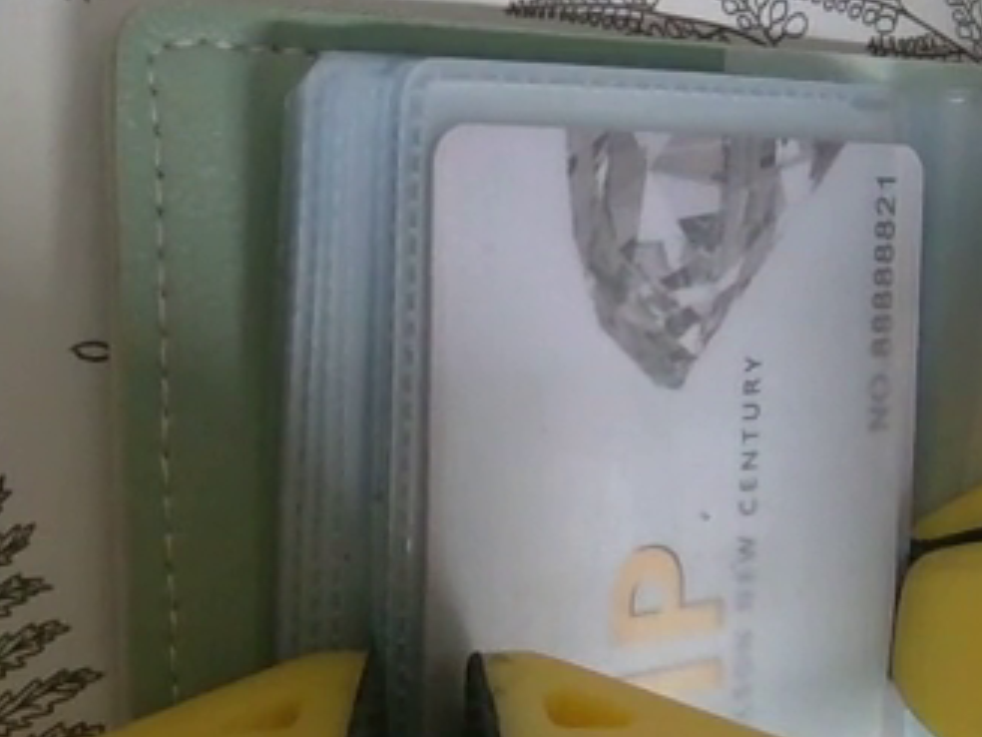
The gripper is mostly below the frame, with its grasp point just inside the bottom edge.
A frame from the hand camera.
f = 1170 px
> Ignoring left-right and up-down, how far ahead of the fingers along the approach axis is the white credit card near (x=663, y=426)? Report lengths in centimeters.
1.7 cm
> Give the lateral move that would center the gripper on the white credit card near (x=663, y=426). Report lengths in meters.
0.021 m to the right
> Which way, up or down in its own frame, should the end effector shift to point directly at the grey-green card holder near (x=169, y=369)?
up
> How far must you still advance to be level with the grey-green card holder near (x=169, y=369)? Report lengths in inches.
0.4 in
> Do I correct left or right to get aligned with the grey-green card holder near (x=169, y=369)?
left
